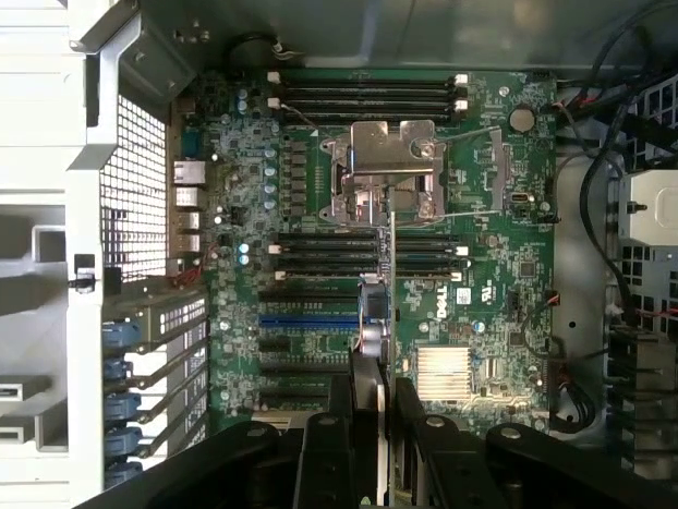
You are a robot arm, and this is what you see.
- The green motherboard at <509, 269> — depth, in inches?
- It's 13.7 in away.
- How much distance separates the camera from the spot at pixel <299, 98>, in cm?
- About 34.4 cm from the camera.
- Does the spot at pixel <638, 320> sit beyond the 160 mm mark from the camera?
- Yep.
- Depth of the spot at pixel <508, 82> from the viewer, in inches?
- Depth: 13.6 in.
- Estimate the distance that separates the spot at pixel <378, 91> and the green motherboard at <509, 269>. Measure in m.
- Straight line: 0.180 m.
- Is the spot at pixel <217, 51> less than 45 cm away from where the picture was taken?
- Yep.
